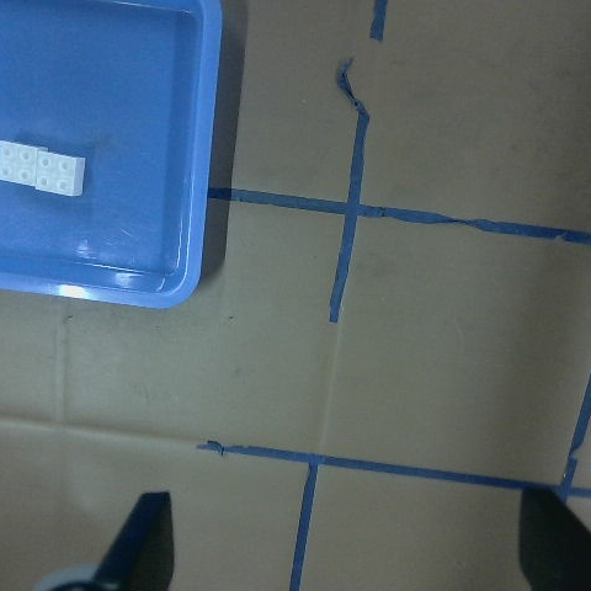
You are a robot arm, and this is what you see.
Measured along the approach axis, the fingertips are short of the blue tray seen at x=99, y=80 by 33.6 cm.
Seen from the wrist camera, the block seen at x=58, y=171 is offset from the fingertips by 21.3 cm left.
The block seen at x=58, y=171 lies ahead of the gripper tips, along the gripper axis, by 32.7 cm.
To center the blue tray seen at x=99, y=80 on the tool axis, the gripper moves 17.9 cm left and 19.9 cm up.
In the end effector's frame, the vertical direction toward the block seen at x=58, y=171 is up.
